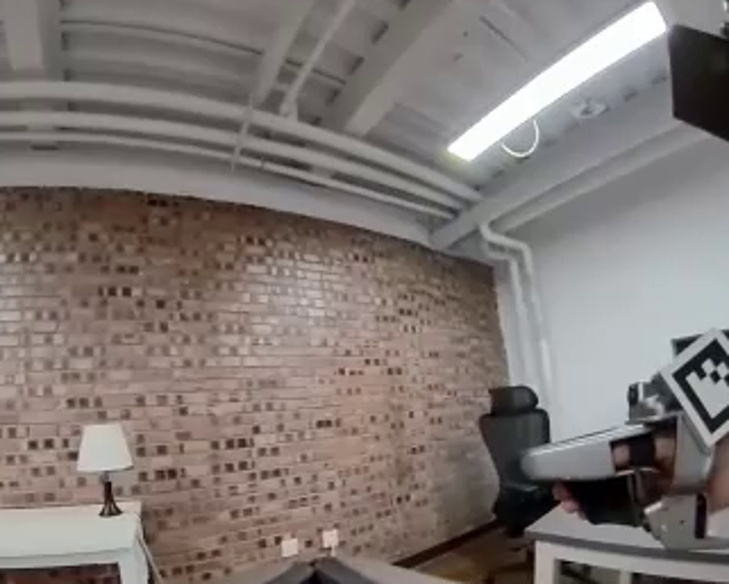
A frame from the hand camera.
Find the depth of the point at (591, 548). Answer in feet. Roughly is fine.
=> 2
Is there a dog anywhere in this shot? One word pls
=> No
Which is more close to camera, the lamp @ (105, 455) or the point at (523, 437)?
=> lamp @ (105, 455)
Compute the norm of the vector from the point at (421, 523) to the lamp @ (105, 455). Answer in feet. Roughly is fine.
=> 6
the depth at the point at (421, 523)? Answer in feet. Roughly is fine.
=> 6
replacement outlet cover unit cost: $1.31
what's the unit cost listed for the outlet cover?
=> $1.31 each
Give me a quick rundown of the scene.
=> It's an indoor room with a patterned brick wall, a plain white wall on the right and exposed pale pipes and beams overhead. A small lamp sits on a white table at left, and a black office chair stands near the corner. At right, a hand holds a grey device with a black-and-white square marker, close to a desk.
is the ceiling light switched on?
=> Yes, the long ceiling light is lit.
